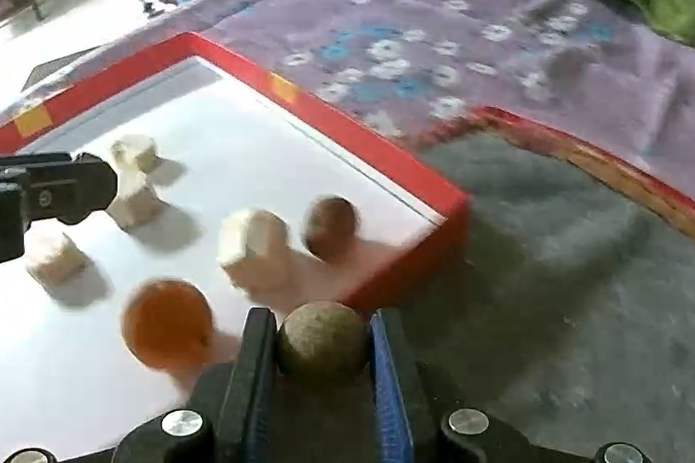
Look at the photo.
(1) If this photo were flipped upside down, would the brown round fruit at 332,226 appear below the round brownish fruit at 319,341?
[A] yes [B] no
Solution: A
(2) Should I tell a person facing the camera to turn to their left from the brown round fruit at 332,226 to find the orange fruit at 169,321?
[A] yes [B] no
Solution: B
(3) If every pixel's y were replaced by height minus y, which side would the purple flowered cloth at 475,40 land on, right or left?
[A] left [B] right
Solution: B
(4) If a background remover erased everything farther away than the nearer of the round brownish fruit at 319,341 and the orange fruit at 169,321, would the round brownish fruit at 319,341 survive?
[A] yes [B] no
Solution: A
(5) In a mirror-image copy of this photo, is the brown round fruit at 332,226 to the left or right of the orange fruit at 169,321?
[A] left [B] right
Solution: A
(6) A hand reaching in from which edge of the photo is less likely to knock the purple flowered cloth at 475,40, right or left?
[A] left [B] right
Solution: A
